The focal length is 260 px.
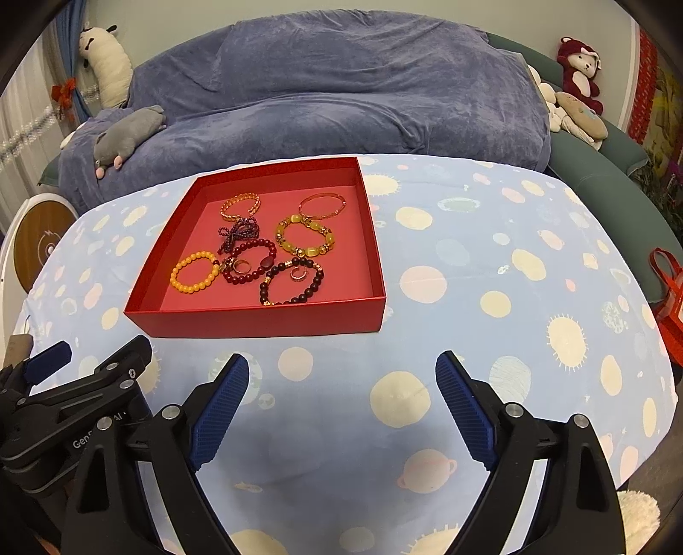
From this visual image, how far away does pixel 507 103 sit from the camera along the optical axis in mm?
773

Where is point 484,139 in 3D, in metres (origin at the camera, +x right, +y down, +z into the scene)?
(0.518, -0.542, 0.760)

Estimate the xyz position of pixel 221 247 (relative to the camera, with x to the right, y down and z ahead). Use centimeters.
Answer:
(-14.5, -4.7, 29.1)

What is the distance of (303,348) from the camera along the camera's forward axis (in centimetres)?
21.9

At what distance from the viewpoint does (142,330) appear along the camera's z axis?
0.751 feet

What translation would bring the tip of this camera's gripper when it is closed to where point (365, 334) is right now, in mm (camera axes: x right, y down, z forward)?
(18, 4, 96)

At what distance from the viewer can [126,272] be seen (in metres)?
0.286

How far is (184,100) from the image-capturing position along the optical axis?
950mm

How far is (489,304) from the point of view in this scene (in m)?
0.237

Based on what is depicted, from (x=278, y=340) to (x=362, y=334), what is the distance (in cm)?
7.3

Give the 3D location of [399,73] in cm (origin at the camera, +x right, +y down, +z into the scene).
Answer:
(25.4, -96.4, 88.5)

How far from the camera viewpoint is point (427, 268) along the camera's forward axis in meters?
0.268

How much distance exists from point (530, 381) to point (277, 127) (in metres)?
0.921

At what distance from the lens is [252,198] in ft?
1.173

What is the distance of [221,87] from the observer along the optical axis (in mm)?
916

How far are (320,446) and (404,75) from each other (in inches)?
51.98

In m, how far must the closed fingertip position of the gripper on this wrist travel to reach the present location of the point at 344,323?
0.082

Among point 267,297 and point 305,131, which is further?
point 305,131

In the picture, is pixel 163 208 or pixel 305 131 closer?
pixel 163 208

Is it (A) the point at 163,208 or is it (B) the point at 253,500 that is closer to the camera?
(B) the point at 253,500

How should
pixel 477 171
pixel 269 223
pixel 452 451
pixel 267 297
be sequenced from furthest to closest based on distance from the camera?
pixel 477 171 → pixel 269 223 → pixel 267 297 → pixel 452 451

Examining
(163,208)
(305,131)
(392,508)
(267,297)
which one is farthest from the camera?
(305,131)

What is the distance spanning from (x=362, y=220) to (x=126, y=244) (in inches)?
14.96

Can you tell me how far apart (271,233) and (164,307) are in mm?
156

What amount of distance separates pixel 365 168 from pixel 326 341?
0.308 m

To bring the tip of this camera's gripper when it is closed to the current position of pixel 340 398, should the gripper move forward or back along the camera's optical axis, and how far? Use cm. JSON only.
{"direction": "forward", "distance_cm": 6.3}

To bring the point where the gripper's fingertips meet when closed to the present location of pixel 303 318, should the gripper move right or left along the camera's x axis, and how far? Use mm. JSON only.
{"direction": "left", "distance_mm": 31}
